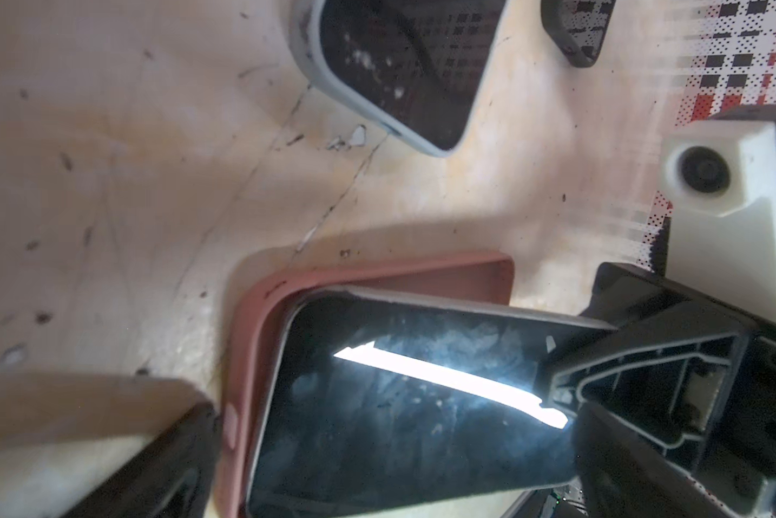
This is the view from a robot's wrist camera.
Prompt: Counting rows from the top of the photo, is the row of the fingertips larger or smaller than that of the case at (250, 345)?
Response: The row number is larger for the fingertips.

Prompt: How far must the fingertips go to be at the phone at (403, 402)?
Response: Looks like 2.8 centimetres.

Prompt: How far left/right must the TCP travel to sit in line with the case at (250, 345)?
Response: 3.7 centimetres to the left, roughly.

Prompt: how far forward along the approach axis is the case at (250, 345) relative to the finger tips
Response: 1.0 centimetres from the fingertips.

